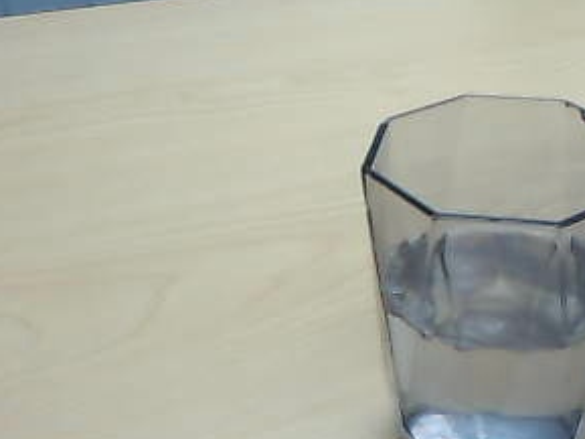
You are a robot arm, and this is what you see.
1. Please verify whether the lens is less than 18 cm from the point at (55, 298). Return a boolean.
false
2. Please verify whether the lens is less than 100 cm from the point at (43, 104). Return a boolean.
true
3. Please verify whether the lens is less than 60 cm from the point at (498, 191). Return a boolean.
true
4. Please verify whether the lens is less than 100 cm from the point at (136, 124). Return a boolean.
true
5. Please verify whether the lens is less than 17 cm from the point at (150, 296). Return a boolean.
false
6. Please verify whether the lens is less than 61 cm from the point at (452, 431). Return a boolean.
true
